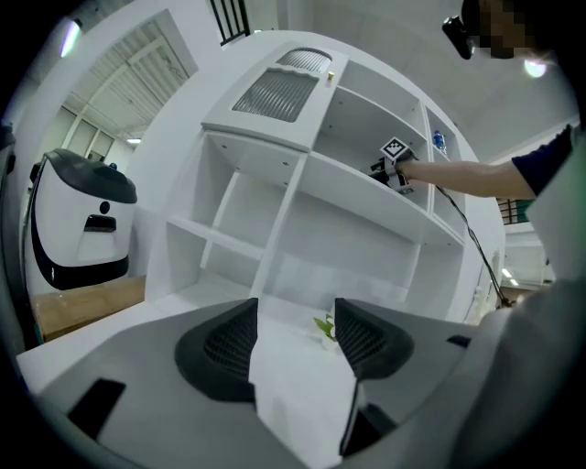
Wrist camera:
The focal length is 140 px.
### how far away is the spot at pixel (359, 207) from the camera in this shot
47.7 centimetres

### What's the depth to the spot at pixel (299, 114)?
28.0 centimetres

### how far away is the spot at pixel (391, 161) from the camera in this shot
31.9 centimetres

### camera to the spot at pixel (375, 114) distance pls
35.8 centimetres

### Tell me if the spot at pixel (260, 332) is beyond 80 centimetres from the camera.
no

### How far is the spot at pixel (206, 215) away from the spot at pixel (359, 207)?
54.0 centimetres

